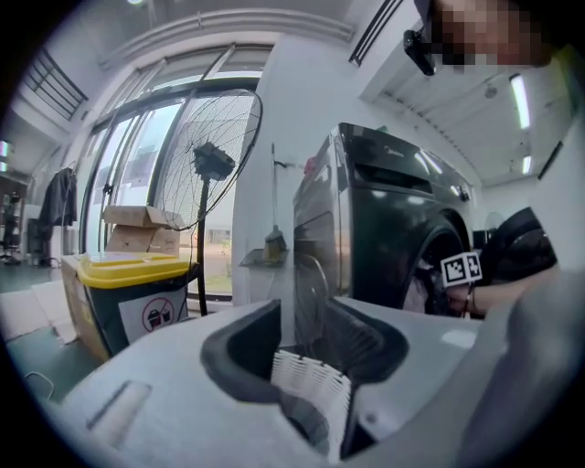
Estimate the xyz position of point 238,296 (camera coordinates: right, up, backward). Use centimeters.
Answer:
(-39.2, -42.6, -81.0)

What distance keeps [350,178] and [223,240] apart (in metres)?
1.229

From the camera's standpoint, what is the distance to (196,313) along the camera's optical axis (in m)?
0.942

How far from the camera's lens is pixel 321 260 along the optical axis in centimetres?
29.5

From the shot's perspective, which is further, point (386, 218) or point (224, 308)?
point (224, 308)

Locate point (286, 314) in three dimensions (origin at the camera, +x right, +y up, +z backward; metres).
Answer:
(-0.062, -0.449, -0.674)

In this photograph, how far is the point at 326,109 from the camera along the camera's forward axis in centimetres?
108.8

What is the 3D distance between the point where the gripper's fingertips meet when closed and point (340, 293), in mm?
123

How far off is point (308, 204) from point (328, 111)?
1.334 m

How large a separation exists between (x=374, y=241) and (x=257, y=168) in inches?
37.21

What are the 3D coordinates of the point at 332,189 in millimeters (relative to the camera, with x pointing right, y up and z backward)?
(62, 76, -241)

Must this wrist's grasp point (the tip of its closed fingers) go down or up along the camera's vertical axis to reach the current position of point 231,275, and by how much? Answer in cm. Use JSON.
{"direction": "down", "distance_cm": 23.2}

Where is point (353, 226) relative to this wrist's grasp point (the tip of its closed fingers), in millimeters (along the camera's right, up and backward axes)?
(69, 61, -75)

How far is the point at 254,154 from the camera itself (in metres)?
0.913

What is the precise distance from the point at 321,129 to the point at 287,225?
92.0 cm

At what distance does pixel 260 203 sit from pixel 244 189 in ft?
0.494

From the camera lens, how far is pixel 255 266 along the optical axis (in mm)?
668

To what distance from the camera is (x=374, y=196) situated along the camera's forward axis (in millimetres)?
189

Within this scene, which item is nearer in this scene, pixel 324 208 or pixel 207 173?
pixel 324 208

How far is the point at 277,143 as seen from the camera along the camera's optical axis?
96.3 centimetres

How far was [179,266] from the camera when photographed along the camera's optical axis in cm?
38.0

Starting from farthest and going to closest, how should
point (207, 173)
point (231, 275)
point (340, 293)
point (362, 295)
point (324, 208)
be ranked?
point (231, 275)
point (207, 173)
point (324, 208)
point (340, 293)
point (362, 295)

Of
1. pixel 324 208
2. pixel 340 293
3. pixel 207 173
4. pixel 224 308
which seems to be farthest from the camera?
pixel 224 308

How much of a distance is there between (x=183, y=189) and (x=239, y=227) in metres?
0.750

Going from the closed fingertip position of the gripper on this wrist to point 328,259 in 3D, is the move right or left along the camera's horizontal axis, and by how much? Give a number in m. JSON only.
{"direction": "right", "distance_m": 0.050}

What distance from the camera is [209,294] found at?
3.394 feet
